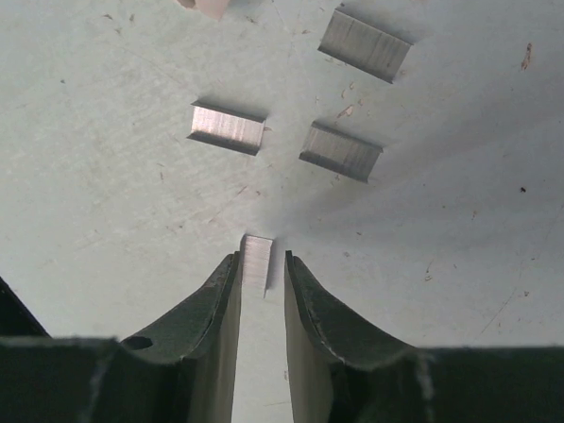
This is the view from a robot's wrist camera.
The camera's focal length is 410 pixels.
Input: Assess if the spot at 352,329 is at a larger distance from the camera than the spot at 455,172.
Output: nope
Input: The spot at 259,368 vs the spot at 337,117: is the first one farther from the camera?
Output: yep
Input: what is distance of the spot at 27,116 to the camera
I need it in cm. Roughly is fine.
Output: approximately 16 cm
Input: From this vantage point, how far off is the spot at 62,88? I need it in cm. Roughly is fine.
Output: approximately 15 cm
